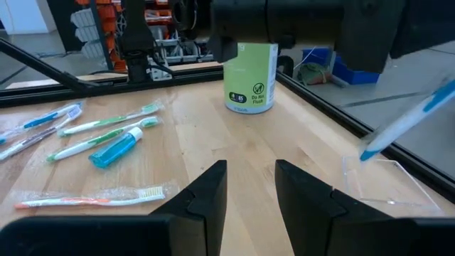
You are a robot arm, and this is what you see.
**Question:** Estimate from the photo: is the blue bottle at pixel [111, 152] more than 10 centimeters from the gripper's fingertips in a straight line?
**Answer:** Yes.

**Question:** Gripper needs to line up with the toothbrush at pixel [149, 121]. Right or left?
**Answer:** Left.

